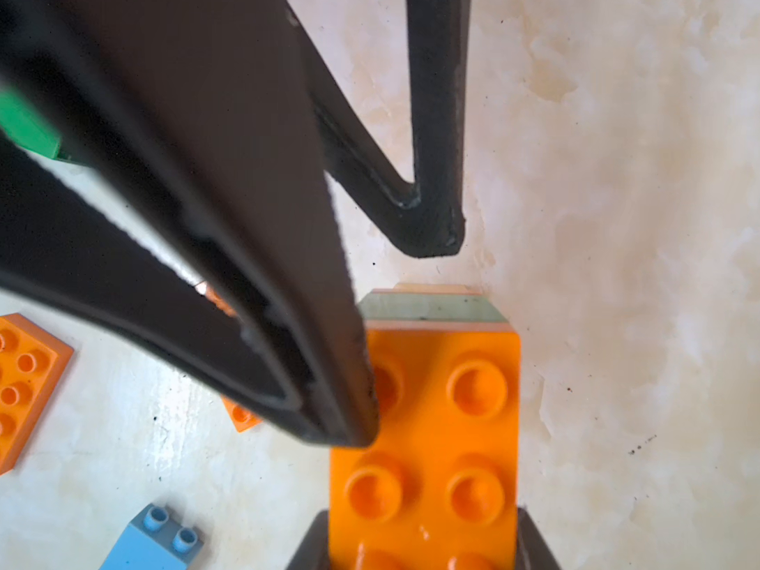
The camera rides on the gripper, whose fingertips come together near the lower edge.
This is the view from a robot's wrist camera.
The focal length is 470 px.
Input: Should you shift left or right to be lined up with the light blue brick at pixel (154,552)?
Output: left
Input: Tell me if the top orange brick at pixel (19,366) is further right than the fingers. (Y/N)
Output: N.
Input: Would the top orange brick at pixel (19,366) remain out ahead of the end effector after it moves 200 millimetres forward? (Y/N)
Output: N.
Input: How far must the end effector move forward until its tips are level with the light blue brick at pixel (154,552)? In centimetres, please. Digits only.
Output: 7.1
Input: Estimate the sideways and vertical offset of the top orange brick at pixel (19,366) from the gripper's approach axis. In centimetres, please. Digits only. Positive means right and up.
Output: [-17.8, -4.0]
